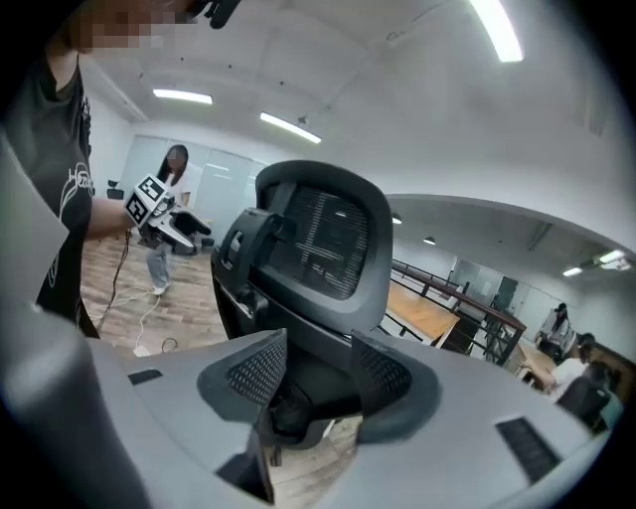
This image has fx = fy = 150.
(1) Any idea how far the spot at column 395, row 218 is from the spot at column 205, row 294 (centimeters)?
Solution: approximately 450.2 centimeters
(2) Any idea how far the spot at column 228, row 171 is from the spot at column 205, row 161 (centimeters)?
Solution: approximately 59.7 centimeters
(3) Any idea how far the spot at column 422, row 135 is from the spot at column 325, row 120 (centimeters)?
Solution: approximately 201.2 centimeters
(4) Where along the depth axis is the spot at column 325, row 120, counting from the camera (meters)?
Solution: approximately 2.622 meters
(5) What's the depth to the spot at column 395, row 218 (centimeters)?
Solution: approximately 388.2 centimeters
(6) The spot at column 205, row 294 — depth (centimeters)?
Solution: approximately 154.4 centimeters
